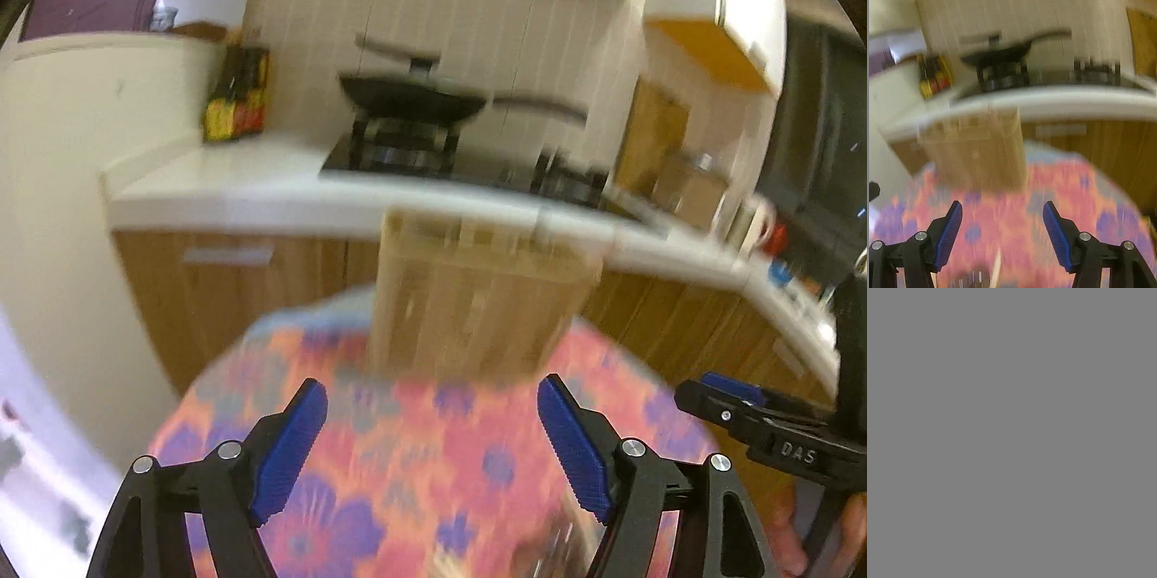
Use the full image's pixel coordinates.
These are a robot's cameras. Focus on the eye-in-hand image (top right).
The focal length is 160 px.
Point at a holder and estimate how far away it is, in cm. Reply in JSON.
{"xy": [975, 150], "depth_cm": 25.1}
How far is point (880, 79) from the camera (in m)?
0.495
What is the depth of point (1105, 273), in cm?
15.9
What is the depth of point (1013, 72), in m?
0.604
